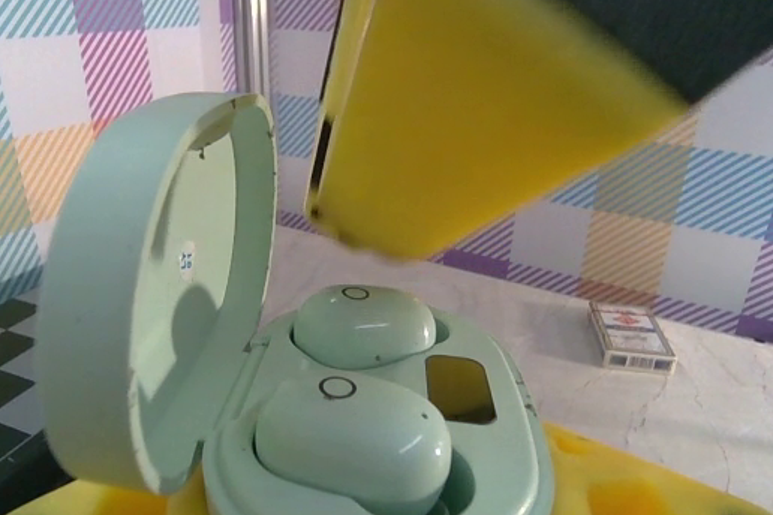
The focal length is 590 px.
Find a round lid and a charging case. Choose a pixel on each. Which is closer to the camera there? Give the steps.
Round lid: pixel (111, 407), depth: about 4.8 cm
Charging case: pixel (159, 370), depth: about 7.1 cm
Depths: 4.8 < 7.1
Answer: round lid
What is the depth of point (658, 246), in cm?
66.3
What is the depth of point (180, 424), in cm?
6.9
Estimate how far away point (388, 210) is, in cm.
7.2
